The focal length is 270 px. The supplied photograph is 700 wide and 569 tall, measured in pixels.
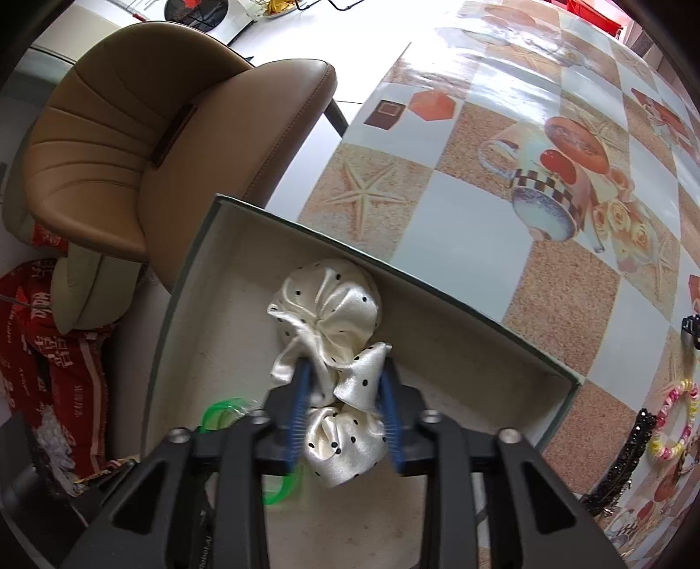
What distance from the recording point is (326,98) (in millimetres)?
341

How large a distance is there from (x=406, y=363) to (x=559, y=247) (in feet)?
0.340

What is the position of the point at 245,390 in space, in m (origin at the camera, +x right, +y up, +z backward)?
(-0.061, -0.058, -0.155)

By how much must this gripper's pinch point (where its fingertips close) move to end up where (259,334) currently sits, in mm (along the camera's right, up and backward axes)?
(-51, 15, -25)

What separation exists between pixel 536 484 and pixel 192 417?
0.220 meters

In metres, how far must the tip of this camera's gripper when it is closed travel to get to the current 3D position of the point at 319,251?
0.063

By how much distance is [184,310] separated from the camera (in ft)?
0.501

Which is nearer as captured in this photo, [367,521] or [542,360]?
[542,360]

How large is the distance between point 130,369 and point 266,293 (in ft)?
5.104

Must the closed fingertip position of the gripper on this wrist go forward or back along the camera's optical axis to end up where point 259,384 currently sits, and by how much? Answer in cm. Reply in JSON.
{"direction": "forward", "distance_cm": 2.3}

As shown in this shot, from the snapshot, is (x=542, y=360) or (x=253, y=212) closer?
(x=542, y=360)

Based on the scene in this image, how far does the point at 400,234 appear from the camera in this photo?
13.6 cm

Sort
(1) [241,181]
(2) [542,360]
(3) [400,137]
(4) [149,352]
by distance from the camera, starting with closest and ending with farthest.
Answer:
(2) [542,360]
(3) [400,137]
(1) [241,181]
(4) [149,352]

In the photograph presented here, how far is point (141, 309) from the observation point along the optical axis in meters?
1.080

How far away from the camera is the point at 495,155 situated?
120 millimetres

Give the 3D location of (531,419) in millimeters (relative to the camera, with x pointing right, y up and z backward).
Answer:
(93, -59, -98)

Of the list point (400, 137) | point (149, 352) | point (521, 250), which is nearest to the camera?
point (521, 250)

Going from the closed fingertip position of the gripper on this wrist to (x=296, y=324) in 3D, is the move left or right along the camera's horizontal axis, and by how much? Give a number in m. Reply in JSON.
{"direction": "left", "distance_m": 0.021}

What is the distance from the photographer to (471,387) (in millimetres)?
112

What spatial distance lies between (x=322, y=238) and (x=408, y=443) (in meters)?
0.087

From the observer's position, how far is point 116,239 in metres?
0.370

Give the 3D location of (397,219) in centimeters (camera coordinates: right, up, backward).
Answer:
(2.9, 4.2, -13.7)

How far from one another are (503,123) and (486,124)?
0.040 ft

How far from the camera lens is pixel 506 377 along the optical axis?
0.107 meters

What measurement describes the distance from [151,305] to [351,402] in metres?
1.317

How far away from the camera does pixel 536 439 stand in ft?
0.276

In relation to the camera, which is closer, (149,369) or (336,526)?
(336,526)
